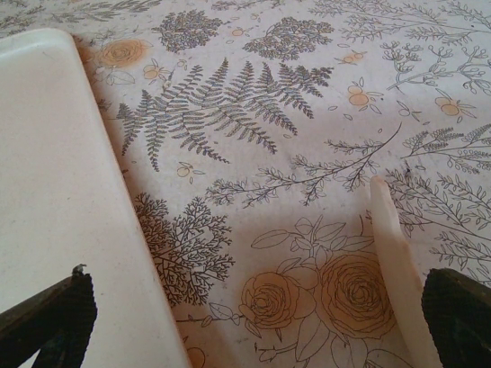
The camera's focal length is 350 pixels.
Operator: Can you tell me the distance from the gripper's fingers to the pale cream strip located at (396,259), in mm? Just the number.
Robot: 89
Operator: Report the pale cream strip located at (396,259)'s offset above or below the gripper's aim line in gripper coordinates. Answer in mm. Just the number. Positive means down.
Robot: 35
